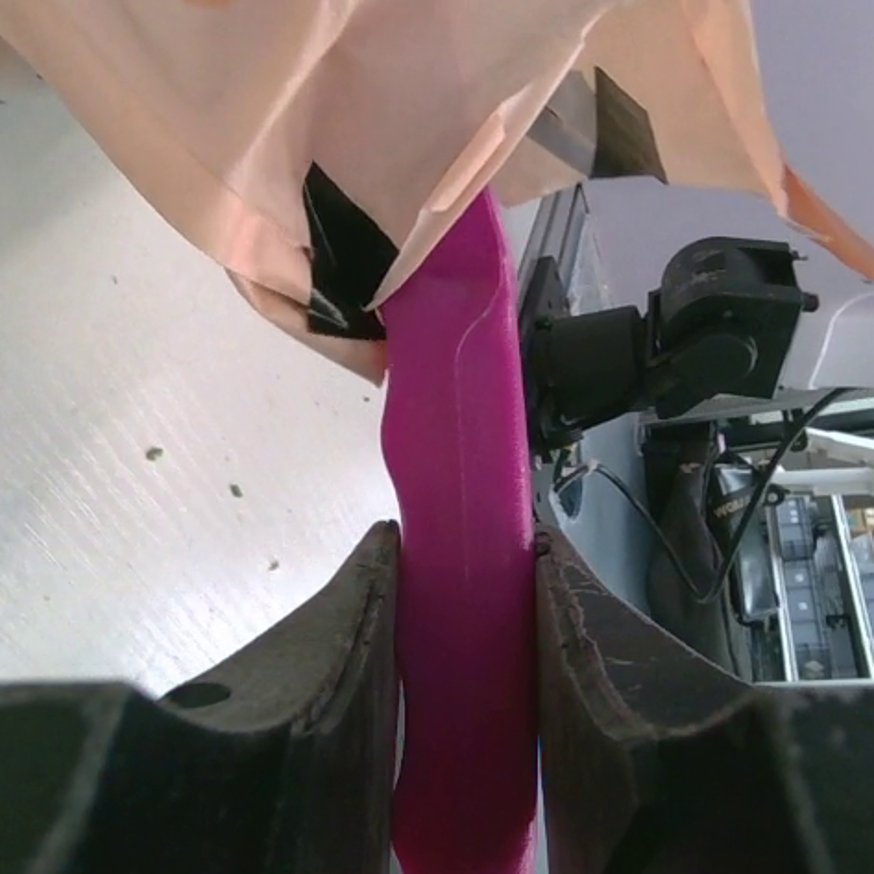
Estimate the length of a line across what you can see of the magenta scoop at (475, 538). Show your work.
Physical size ≈ 2.1 cm
Edges: (399, 541), (535, 537)
Apparent size = sqrt((535 - 399)^2 + (541 - 537)^2) = 136 px
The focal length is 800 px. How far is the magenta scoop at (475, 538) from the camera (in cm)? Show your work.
Distance from the camera = focal length * physical size / apparent size = 800 * 2.1 / 136 = 12.4 cm
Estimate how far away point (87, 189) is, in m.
0.18
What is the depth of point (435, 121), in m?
0.12
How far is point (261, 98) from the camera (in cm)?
10.8
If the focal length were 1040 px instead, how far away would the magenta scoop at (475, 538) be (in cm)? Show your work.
Distance from the camera = focal length * physical size / apparent size = 1040 * 2.1 / 136 = 16.1 cm
